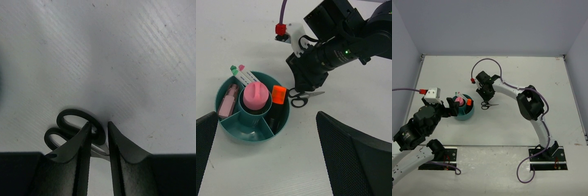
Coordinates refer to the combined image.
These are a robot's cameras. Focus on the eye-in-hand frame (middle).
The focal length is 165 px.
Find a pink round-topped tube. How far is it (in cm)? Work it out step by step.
Pixel: (255, 96)
Edges: (248, 108), (262, 83)
Size in pixels = √((262 - 248)² + (108 - 83)²) = 29 px
Physical size ≈ 4.9 cm
Depth = focal length · physical size / size in pixels = 165 · 4.9 / 29 = 27.9 cm
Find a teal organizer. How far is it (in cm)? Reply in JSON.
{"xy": [249, 137], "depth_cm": 37.3}
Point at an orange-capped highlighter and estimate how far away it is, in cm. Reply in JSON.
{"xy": [278, 104], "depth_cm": 32.6}
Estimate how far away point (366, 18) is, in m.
0.682
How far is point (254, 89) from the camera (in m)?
0.265
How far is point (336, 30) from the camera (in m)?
0.275
